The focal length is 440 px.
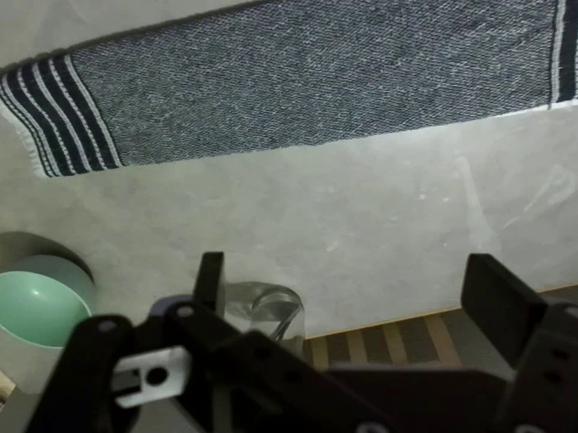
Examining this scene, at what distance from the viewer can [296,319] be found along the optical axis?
66.1cm

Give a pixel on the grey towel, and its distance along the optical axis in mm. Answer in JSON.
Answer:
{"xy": [324, 85], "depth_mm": 460}

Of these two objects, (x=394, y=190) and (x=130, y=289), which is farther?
(x=130, y=289)

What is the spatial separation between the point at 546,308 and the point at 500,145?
0.43 meters

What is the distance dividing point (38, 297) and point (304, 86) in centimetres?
50.3

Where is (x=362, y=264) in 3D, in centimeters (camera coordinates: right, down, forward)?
(10.2, 6.8, 62.3)

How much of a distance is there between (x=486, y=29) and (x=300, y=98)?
0.19 metres

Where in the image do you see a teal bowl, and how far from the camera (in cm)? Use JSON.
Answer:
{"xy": [38, 307], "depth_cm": 64.7}

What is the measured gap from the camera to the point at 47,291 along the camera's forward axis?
2.115ft

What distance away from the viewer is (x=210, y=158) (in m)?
0.53

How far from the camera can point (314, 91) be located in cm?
46.4

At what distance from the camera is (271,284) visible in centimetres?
64.8

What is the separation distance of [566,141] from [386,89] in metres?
0.22

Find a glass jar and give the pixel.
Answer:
(280, 315)

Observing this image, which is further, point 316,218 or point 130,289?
point 130,289

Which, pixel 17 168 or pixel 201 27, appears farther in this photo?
pixel 17 168

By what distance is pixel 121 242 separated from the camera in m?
0.61

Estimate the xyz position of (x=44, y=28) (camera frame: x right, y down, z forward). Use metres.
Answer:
(-0.257, -0.198, 0.451)

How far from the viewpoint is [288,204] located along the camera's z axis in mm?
566

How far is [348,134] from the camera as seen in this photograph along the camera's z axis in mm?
490
